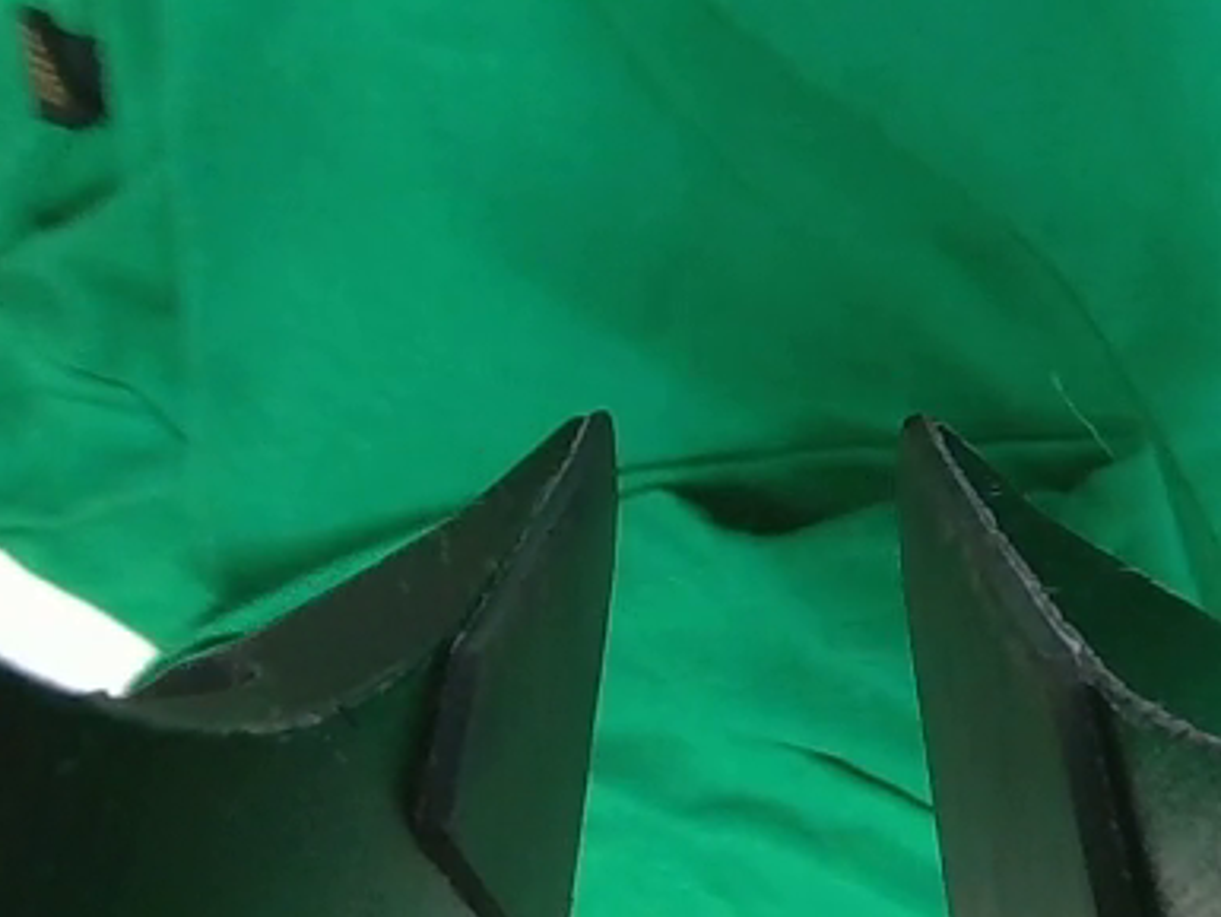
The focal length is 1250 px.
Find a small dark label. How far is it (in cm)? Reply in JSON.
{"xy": [65, 71], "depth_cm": 17.1}
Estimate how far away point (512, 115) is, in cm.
15.6
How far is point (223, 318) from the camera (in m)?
0.180
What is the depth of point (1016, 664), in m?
0.080
